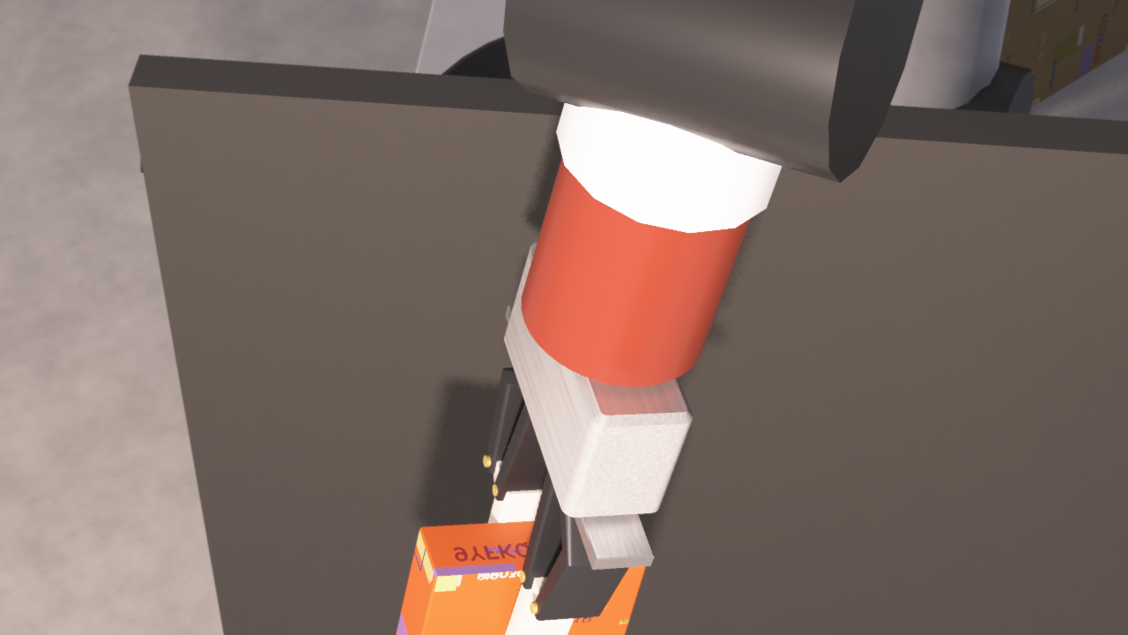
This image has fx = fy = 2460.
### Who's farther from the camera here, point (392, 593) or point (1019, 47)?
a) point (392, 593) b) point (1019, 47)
b

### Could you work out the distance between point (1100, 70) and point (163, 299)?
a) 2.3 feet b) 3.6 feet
b

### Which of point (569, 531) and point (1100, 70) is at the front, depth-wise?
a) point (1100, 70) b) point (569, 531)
b

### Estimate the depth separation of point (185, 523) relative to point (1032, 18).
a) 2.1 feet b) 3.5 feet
a

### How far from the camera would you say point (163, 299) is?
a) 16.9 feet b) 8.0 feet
b

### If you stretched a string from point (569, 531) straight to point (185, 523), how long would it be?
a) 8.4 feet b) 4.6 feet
b

